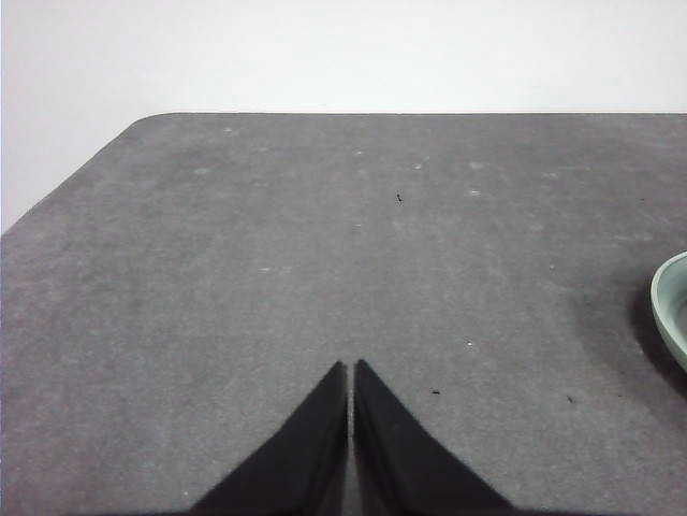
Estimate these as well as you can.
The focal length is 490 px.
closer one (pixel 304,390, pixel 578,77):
pixel 304,390
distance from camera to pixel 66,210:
44.8 cm
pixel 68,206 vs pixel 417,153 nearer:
pixel 68,206
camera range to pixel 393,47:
65.4 cm
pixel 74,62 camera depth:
65.6 cm
